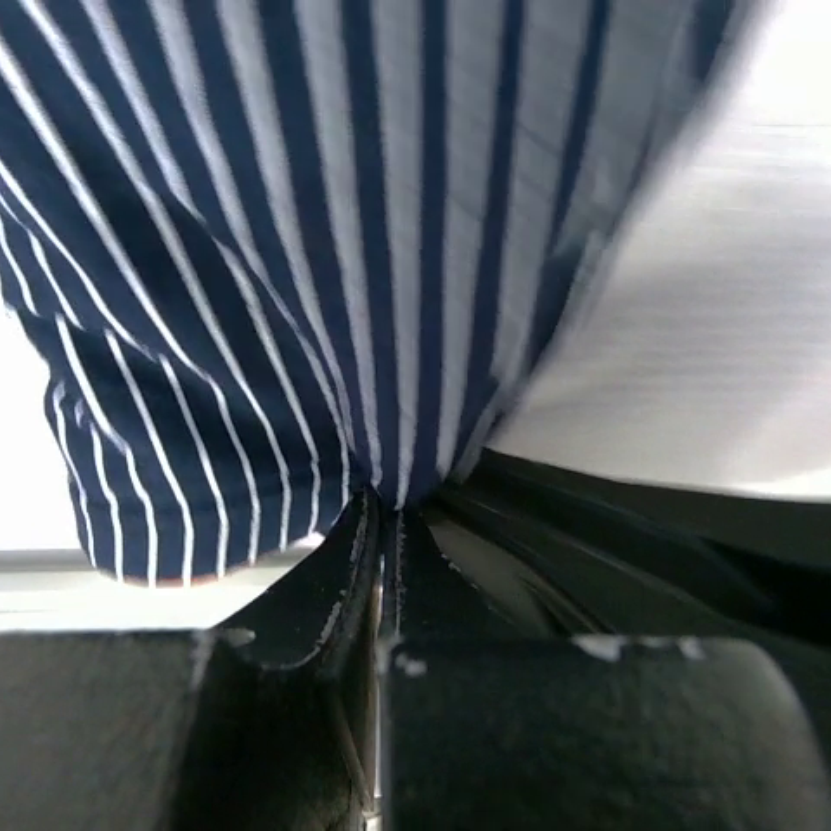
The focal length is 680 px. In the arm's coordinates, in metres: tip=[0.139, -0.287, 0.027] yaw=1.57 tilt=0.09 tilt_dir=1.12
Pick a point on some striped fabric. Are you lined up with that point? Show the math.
Striped fabric: pixel (298, 232)
Going straight down, the gripper lands at: (389, 451)
Offset right in the picture ≈ -0.011 m
Offset up in the picture ≈ 0.066 m
Picture right, in the arm's axes = (cos(yaw), sin(yaw)) = (cos(1.57), sin(1.57)) = (0.001, 1.000)
Picture up, in the arm's axes = (-sin(yaw), cos(yaw)) = (-1.000, 0.001)
Move = offset right × picture right + offset up × picture up = -0.011 × (0.001, 1.000) + 0.066 × (-1.000, 0.001) = (-0.066, -0.011) m
Goal = tip + move = (0.139, -0.287) + (-0.066, -0.011) = (0.073, -0.298) m
Length of the move = √((-0.066)² + (-0.011)²) = 0.067 m
Lined up (within 0.02 m)? 0.067 ≥ 0.02, so no
